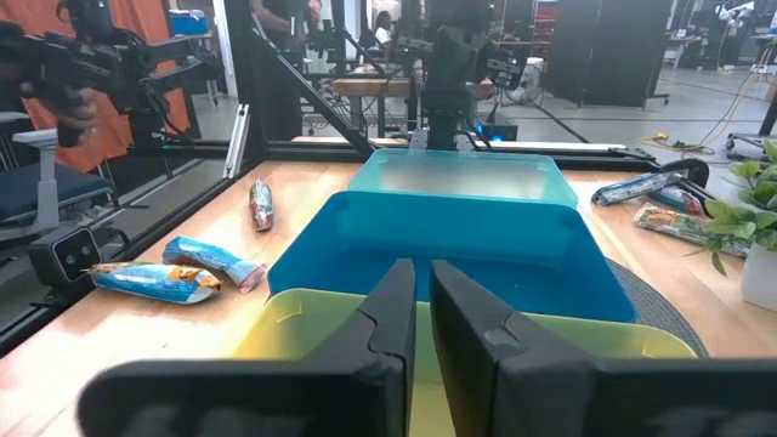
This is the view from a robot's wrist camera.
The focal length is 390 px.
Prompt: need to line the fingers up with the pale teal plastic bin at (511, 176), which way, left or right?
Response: Right.

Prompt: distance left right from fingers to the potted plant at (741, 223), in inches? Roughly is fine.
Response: 11 in to the right.

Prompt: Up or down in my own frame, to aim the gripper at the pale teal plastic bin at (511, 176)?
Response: Down.

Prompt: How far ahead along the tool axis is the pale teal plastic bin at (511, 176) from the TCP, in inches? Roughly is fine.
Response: About 15 in.

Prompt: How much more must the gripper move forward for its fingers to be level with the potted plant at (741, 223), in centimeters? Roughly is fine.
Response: About 20 cm.

